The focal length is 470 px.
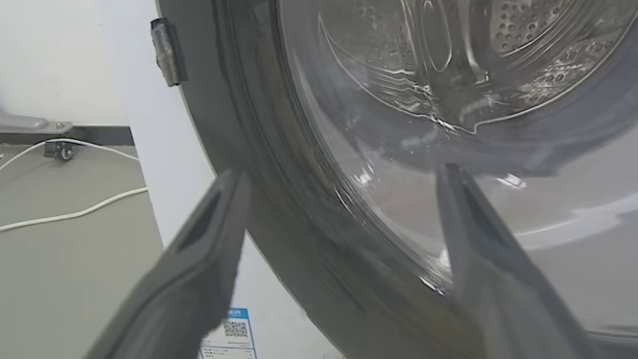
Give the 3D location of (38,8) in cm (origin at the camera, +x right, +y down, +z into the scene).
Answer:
(-57.1, -35.0, 98.3)

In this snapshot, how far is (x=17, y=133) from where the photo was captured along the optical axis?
113.5 centimetres

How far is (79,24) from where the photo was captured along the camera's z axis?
0.995m

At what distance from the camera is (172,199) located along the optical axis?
0.464m

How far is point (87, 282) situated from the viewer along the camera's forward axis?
2.659 ft

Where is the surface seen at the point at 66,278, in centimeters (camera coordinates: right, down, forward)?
(-41.3, 16.0, 82.3)

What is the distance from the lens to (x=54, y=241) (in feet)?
2.956

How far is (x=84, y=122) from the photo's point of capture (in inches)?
45.02

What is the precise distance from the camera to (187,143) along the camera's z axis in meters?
0.420

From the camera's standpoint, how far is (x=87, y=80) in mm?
1074

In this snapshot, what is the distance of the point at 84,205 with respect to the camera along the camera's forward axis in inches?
38.89

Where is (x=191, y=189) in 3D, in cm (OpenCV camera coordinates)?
(-11.8, 0.8, 45.3)
